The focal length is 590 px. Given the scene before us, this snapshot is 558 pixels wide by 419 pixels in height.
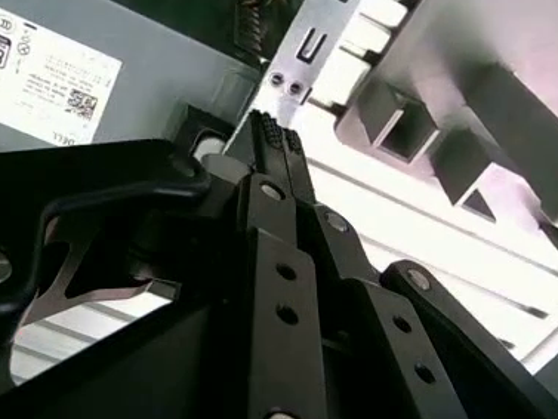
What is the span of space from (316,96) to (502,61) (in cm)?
11.5

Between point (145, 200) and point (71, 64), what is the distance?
12.0cm

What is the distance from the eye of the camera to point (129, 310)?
47.5 centimetres

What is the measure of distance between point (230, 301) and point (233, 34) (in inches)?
6.22

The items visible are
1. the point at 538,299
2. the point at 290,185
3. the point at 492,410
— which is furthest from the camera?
the point at 538,299

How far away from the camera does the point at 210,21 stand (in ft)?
0.732

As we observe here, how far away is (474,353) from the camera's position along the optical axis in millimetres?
107

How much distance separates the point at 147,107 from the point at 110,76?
1.7cm

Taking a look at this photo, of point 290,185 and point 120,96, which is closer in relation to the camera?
point 290,185

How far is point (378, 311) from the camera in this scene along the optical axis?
9.6cm

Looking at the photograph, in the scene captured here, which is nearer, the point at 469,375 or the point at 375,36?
the point at 469,375

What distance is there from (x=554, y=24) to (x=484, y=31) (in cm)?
4.0

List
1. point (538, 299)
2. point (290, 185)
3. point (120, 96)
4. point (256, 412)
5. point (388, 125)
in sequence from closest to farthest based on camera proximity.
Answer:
point (256, 412) → point (290, 185) → point (120, 96) → point (388, 125) → point (538, 299)

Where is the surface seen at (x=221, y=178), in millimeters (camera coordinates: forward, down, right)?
(129, -7, -13)

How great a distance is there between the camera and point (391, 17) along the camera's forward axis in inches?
13.99

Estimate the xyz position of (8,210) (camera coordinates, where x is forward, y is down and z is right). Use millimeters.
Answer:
(81, 0, -39)

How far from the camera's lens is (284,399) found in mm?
69

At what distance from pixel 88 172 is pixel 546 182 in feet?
0.792

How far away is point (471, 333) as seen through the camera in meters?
0.111

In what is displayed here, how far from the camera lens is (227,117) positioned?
0.699ft

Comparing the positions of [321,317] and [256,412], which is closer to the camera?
[256,412]

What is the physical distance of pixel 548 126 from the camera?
1.000 feet

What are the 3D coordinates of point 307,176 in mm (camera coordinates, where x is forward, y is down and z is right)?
(146, -8, 7)
